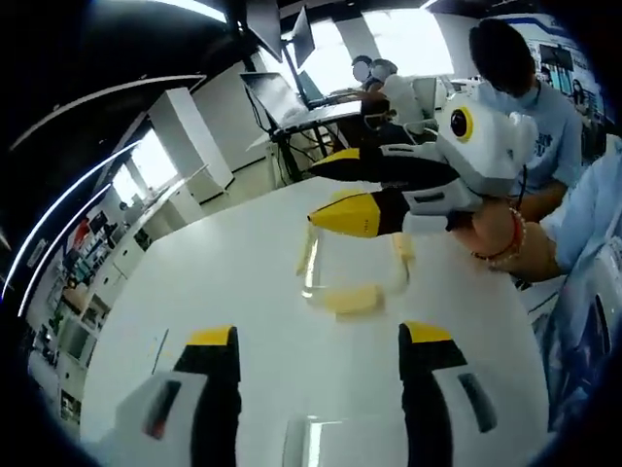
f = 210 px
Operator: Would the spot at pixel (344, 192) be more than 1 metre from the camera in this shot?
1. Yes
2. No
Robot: 2. No
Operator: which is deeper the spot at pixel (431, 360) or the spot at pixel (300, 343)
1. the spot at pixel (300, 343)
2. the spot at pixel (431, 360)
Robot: 1. the spot at pixel (300, 343)
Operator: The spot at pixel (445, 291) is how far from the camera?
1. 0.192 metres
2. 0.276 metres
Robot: 1. 0.192 metres
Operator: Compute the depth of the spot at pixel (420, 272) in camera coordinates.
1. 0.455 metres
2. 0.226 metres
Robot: 2. 0.226 metres
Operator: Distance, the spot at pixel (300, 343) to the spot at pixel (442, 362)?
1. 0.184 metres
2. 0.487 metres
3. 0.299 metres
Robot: 1. 0.184 metres
